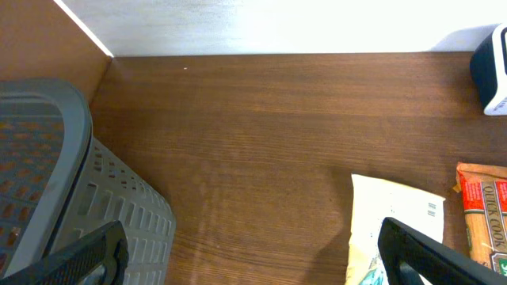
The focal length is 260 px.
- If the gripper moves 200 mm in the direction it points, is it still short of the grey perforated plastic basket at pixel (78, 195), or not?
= No
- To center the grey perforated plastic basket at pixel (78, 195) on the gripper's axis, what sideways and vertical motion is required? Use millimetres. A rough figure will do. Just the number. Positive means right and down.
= (-135, 50)
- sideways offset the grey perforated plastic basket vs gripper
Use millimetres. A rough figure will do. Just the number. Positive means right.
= -135
